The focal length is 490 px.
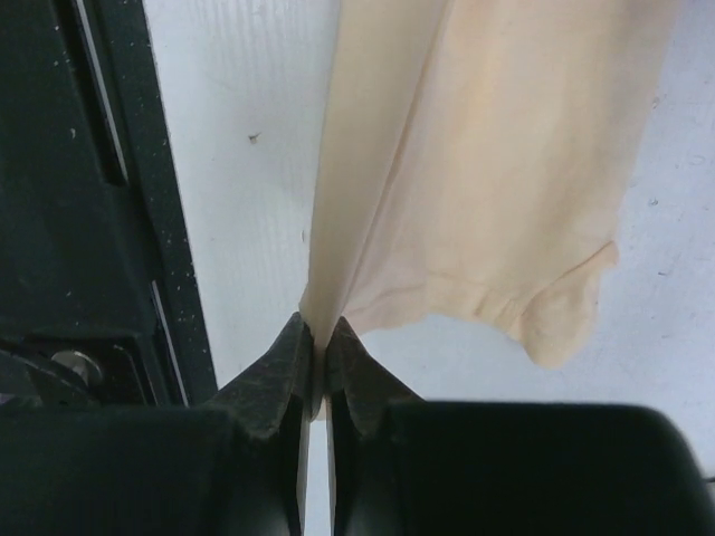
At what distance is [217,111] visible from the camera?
0.197m

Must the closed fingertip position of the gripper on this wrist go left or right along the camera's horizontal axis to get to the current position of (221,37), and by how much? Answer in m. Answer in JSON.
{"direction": "left", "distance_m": 0.039}

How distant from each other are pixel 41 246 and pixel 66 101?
3.13 inches

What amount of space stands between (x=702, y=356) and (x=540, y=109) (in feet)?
0.523

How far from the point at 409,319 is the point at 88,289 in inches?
6.69

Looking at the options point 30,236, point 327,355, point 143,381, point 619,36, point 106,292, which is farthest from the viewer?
point 143,381

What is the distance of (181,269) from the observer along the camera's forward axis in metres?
0.245

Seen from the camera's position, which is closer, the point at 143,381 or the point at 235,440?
the point at 235,440

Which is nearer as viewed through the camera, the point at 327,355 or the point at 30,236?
the point at 327,355

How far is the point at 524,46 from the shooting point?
0.593 feet

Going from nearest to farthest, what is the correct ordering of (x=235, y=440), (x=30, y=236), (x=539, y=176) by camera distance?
(x=235, y=440) < (x=539, y=176) < (x=30, y=236)

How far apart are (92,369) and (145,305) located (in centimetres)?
5.9

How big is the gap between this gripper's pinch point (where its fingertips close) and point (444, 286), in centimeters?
10.0

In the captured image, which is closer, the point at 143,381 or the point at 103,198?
the point at 103,198

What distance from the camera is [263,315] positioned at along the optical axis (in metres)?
0.252

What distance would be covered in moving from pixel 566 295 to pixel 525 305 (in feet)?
0.062

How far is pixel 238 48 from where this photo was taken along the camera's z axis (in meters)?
0.184

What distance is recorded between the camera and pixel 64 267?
0.242m

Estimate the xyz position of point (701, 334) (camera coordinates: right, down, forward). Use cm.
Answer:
(16.8, 3.3, 24.6)

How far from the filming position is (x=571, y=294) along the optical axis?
9.11 inches

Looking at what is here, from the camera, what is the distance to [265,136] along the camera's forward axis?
20.2 cm

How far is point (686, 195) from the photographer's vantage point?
0.209 m

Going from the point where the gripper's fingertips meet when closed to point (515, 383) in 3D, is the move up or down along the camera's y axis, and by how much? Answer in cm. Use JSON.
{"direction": "down", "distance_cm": 4.5}

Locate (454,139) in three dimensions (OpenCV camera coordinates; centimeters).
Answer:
(3.8, -5.1, 19.5)

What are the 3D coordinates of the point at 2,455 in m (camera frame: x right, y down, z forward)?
(-0.023, 0.012, 0.030)

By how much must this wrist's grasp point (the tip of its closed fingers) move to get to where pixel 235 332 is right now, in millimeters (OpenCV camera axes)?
(-54, 17, 110)

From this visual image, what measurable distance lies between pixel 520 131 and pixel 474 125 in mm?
19
